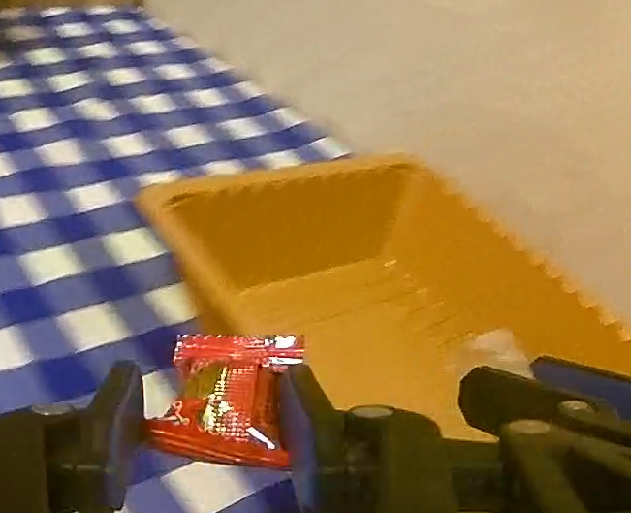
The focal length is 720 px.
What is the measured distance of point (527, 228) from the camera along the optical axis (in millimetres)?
505

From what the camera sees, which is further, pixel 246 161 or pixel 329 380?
pixel 246 161

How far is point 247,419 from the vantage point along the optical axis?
143mm

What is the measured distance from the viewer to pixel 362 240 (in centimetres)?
46.8

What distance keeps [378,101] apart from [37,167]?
0.891ft

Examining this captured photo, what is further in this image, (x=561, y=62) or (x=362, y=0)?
(x=362, y=0)

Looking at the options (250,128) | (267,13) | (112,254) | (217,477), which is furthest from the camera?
(267,13)

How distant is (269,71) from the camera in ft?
2.137

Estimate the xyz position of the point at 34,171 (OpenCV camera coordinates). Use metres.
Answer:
(-0.187, -0.056, 0.457)

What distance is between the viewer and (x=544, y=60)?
0.464 m

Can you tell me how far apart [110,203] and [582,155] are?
0.315 meters

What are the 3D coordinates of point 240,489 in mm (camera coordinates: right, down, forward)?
(-31, 103, 308)

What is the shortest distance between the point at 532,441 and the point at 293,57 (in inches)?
22.39

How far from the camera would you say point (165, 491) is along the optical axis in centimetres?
29.6

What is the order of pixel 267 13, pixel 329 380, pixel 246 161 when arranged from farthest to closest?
1. pixel 267 13
2. pixel 246 161
3. pixel 329 380

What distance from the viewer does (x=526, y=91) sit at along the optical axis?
48.0 cm

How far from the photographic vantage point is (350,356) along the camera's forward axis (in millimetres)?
401

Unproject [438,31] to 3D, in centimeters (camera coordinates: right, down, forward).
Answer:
(9.5, -16.5, 51.9)

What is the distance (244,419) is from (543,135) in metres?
0.395

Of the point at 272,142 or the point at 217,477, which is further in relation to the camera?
the point at 272,142

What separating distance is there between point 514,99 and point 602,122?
69 mm

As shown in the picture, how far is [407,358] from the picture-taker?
1.347ft

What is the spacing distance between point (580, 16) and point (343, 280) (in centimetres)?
23.3
